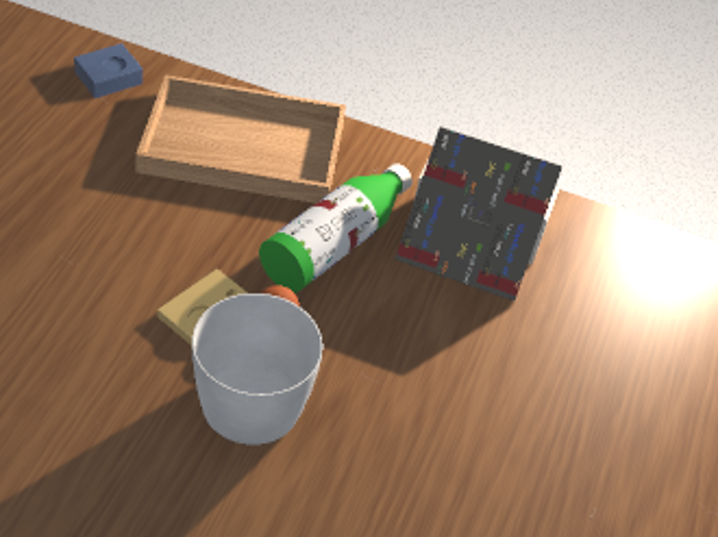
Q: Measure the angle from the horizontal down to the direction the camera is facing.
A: 47°
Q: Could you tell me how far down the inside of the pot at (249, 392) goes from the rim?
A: 8 centimeters
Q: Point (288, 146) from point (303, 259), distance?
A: 22 centimeters
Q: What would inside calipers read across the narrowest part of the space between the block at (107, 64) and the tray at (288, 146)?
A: 3 centimeters
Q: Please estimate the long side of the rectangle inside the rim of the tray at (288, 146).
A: 20 centimeters
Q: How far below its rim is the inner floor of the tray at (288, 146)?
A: 2 centimeters
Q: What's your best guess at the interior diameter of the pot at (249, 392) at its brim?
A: 11 centimeters
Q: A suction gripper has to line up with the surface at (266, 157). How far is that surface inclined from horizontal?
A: 0°
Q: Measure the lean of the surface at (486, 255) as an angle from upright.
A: 41°
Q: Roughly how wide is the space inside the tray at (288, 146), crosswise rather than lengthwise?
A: 13 centimeters
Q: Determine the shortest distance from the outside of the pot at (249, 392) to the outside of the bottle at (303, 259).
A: 8 centimeters
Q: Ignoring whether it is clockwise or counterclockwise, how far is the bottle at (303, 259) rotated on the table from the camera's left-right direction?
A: 50°
